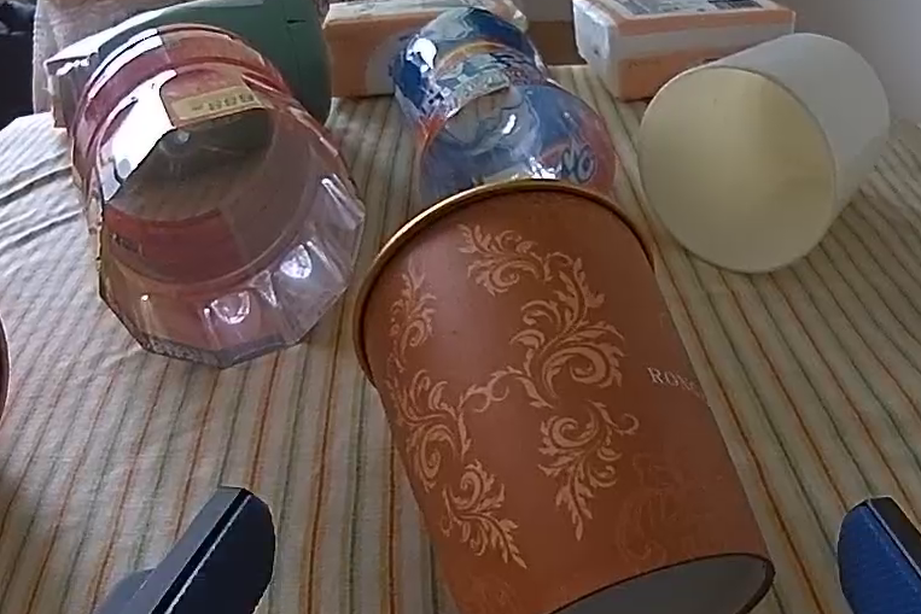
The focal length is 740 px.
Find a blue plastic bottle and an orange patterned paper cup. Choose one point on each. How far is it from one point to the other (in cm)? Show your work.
Blue plastic bottle: at (506, 126), depth ≈ 23.4 cm
Orange patterned paper cup: at (554, 427), depth ≈ 11.5 cm
Difference in the image plane ≈ 7.4 cm
Depth difference = 23.4 − 11.5 = 11.9 cm
Total distance = √(difference in the image plane² + depth difference²) = √(7.4² + 11.9²) = 14.0 cm
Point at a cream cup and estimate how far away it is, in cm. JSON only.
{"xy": [759, 150], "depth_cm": 23.5}
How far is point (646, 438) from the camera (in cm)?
11.5
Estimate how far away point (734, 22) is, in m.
0.387
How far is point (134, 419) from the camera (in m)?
0.186
